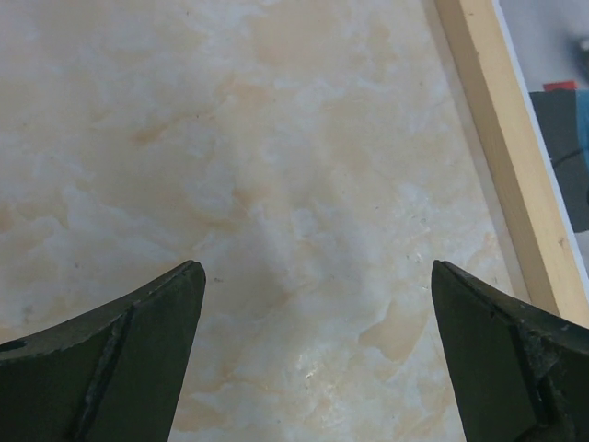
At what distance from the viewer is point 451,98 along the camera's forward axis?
23.3 cm

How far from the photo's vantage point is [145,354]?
4.03 inches

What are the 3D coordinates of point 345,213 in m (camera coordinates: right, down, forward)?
(0.029, -0.004, 0.220)

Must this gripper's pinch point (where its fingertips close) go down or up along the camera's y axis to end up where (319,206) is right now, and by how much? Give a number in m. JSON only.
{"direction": "up", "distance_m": 0.027}

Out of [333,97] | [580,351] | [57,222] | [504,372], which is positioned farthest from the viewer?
[333,97]

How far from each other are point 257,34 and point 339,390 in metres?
0.20

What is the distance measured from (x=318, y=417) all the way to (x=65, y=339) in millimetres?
162

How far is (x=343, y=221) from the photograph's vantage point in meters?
0.22

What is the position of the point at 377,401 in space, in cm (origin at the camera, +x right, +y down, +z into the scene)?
(4.6, 9.8, 21.4)

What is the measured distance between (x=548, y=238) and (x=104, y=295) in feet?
0.79

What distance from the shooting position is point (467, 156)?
232mm

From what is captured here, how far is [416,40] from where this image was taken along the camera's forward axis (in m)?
0.23

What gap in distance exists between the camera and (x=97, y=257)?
0.662ft

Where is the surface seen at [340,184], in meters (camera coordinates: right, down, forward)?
(0.026, -0.020, 0.221)

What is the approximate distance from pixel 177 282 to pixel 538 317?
0.328ft

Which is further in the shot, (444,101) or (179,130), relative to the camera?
(444,101)

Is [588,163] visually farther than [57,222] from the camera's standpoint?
Yes

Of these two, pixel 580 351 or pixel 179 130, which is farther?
pixel 179 130

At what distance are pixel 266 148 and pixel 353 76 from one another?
2.61 inches

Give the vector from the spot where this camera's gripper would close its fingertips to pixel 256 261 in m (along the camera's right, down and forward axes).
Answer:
(-0.028, 0.002, 0.062)

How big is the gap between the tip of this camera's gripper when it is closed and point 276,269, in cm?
6.6

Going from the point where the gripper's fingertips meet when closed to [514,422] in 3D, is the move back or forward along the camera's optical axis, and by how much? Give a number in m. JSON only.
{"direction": "back", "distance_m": 0.065}

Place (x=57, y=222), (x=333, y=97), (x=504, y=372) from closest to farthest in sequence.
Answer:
(x=504, y=372)
(x=57, y=222)
(x=333, y=97)

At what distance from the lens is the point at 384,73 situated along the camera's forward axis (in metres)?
0.23

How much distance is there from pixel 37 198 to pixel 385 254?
0.18 m

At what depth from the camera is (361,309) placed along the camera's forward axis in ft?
0.71

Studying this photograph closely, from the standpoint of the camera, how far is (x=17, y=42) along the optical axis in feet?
0.67
